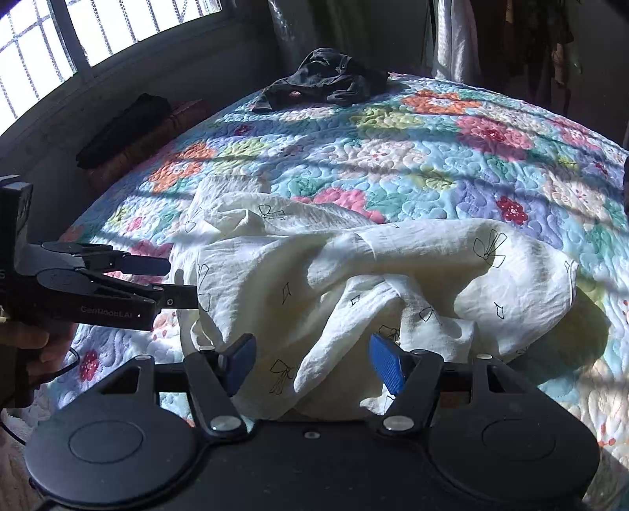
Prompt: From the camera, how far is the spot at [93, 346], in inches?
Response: 12.5 in

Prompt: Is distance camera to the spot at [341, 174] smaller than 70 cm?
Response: Yep

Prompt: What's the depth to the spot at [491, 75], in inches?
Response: 26.8 in

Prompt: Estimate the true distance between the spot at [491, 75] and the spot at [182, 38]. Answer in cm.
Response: 114.8 cm

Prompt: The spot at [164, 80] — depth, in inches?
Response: 32.5 in

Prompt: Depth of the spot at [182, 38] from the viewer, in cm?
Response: 78.5 cm

